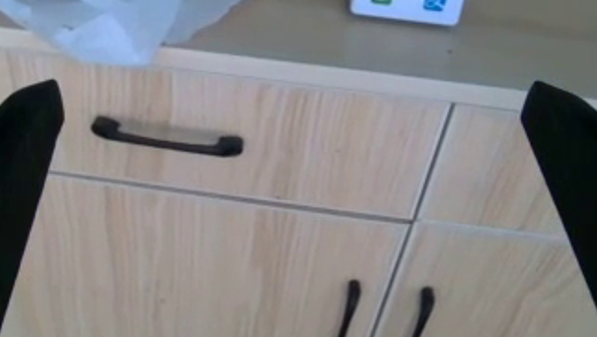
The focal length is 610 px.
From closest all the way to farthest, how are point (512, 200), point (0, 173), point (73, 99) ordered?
1. point (0, 173)
2. point (73, 99)
3. point (512, 200)

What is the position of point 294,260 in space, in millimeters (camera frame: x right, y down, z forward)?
(-3, 88, 594)

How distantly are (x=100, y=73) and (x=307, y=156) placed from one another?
179mm

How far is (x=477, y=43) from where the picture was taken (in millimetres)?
512

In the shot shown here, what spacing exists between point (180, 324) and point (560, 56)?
460 millimetres

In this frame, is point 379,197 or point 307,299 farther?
point 307,299

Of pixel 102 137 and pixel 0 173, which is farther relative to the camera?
pixel 102 137

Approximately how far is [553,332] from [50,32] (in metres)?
0.545

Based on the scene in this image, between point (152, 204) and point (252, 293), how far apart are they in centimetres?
14.6

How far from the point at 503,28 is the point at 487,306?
0.876 feet

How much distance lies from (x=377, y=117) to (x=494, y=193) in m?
0.125

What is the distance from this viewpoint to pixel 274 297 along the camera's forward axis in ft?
2.067

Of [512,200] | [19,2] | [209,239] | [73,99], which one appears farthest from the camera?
[209,239]

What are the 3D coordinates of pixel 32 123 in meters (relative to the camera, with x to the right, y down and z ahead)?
(-0.048, -0.008, 0.108)

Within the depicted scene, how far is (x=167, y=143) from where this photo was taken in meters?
0.488

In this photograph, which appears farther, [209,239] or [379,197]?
[209,239]

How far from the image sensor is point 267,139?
501 mm

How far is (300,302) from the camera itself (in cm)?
63.4

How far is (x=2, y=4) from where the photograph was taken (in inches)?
15.05

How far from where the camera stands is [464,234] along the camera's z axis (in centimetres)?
55.8

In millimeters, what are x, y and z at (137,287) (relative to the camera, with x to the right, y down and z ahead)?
(-166, 124, 636)

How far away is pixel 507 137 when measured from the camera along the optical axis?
1.600ft

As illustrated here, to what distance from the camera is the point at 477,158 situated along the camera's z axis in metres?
0.502
